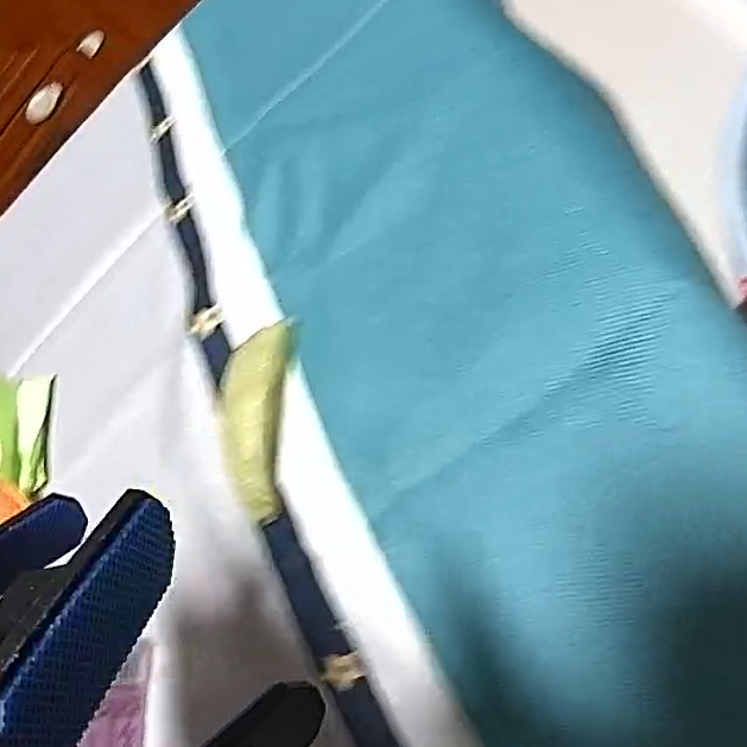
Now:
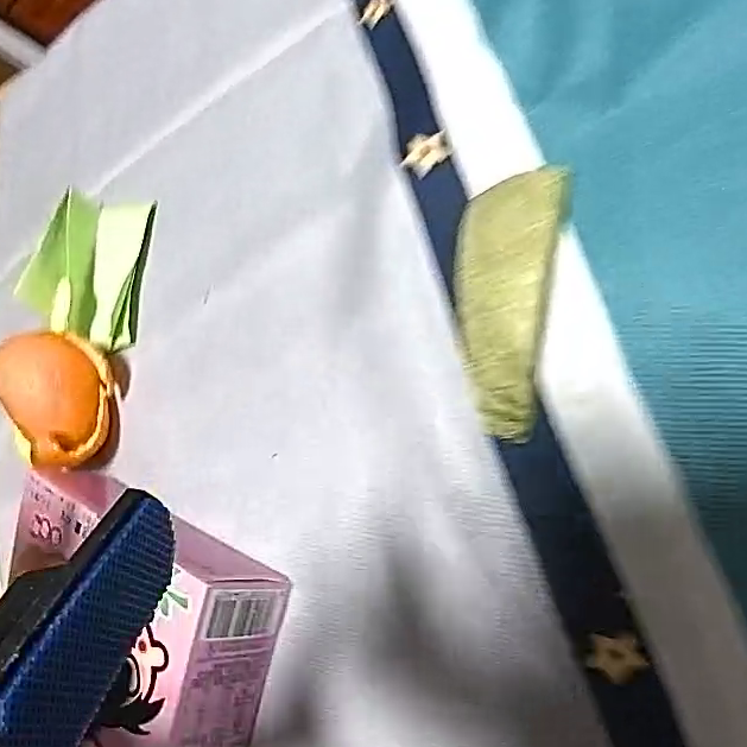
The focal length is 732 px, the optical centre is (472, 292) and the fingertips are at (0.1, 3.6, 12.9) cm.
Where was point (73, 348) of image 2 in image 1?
[2, 492]
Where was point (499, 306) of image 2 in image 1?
[241, 428]
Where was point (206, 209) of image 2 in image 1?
[84, 378]
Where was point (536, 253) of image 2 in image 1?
[261, 385]
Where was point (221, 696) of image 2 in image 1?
[108, 728]
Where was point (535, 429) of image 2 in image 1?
[276, 511]
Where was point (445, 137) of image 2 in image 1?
[218, 308]
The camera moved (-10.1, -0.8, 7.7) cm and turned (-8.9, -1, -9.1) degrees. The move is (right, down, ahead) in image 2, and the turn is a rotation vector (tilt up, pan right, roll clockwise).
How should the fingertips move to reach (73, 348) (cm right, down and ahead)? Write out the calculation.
Same point in image 1: (2, 492)
Lens distortion: too large to triangulate
Depth ≈ 28.7 cm
Right of the camera ≈ -17.6 cm
Down from the camera ≈ 2.5 cm
From the fingertips = (right, down, depth) − fingertips = (-17.6, 2.5, 28.7) − (0.1, 3.6, 12.9) = (-17.7, -1.1, 15.8) cm
Between the fingers? no
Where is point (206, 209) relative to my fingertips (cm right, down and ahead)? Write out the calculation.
Same point in image 1: (84, 378)
Lens distortion: too large to triangulate
Depth ≈ 30.9 cm
Right of the camera ≈ -11.9 cm
Down from the camera ≈ -3.7 cm
From the fingertips = (right, down, depth) − fingertips = (-11.9, -3.7, 30.9) − (0.1, 3.6, 12.9) = (-12.0, -7.3, 18.0) cm
Between the fingers? no
